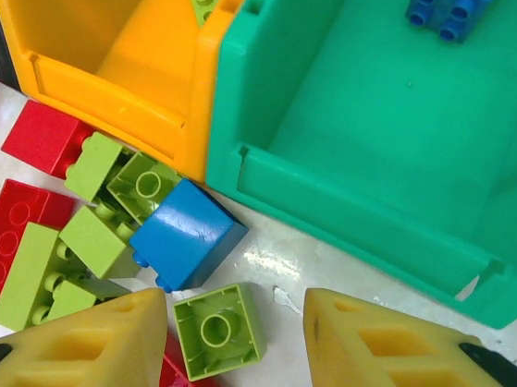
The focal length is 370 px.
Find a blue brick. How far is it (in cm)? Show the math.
Location: (190, 234)
Opposite edges: (157, 272), (217, 202)
Size in pixels = sqrt((217 - 157)^2 + (272 - 202)^2) = 92 px
Actual size ≈ 4.0 cm
Depth = focal length * actual size / size in pixels = 370 * 4.0 / 92 = 16.1 cm
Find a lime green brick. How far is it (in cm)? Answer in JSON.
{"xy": [44, 261], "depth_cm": 17.0}
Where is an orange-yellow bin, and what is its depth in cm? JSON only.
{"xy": [108, 44], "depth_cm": 22.4}
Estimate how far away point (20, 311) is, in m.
0.166
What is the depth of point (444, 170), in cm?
16.4
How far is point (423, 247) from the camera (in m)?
0.126
